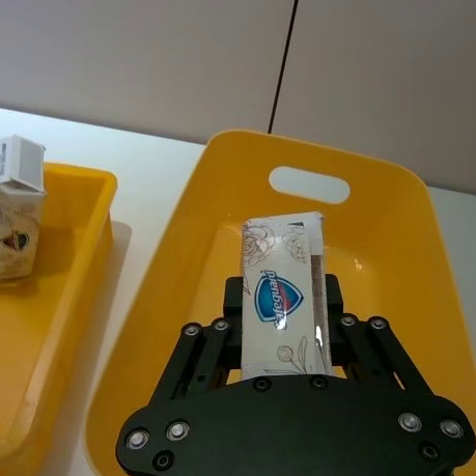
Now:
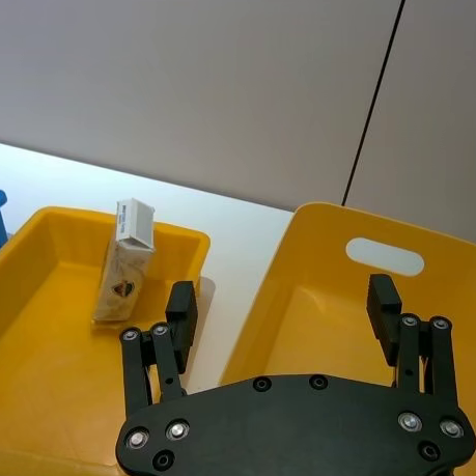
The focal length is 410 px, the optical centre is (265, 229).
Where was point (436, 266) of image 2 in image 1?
[361, 191]
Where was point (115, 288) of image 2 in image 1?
[5, 241]
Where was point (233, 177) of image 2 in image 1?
[146, 111]
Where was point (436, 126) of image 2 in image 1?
[358, 42]
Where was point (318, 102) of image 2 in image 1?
[231, 18]
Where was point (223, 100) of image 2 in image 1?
[122, 17]
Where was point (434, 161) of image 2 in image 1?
[357, 82]
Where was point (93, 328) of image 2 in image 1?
out of view
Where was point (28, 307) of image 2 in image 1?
out of view
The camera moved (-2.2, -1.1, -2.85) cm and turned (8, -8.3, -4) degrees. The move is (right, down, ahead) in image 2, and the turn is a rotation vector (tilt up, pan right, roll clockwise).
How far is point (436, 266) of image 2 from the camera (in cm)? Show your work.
Same point in image 1: (361, 191)
Lens distortion: small
With the camera's turn undone = (361, 191) rotated by (-8, 8.3, 4) degrees = (427, 257)
Parallax in x = 427 - 436 = -9 px, too small to triangulate
Estimated depth ≈ 41.4 cm
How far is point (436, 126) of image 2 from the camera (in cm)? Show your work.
Same point in image 1: (358, 42)
Lens distortion: small
With the camera's turn undone = (358, 42) rotated by (-8, 8.3, 4) degrees = (427, 109)
Parallax in y = 109 - 126 = -17 px
Pixels from centre = 109 - 229 = -120 px
Depth = (focal length · move down - pixels from centre · move ahead) / parallax = (410 · (-1.1) - (-120) · (-2.85)) / (-17) = (-451 - 342) / (-17) = -793 / (-17) = 46.6 cm
